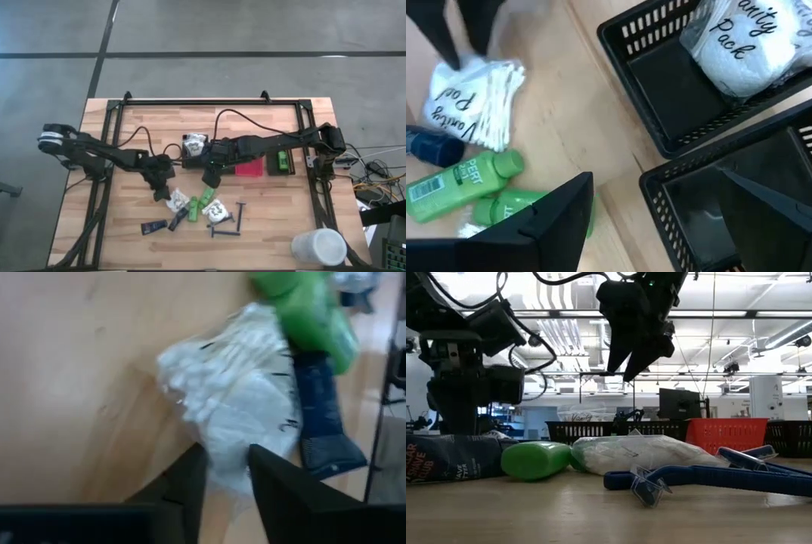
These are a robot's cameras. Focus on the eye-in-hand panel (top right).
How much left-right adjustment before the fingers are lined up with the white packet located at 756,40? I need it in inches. right: 2.8 inches
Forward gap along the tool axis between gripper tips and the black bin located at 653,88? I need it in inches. about 5.6 inches
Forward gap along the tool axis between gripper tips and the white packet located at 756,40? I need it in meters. about 0.093 meters
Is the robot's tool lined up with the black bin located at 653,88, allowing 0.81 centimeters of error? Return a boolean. false
